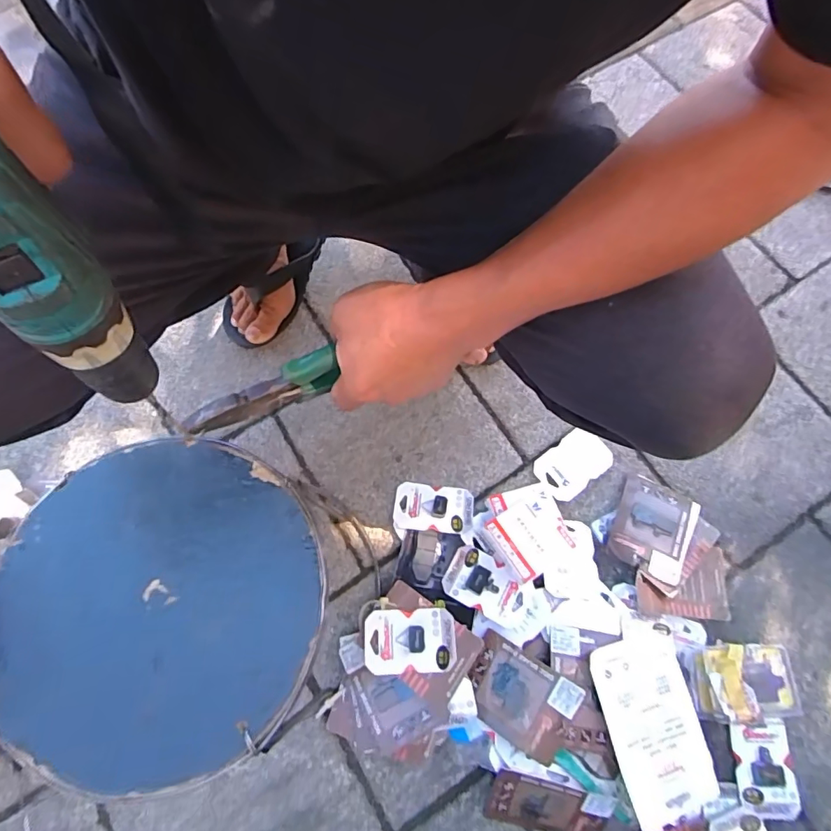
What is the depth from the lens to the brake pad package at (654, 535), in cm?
62.8
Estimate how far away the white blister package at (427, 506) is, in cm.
64.2
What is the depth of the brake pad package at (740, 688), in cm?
57.1
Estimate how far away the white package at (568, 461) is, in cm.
66.3
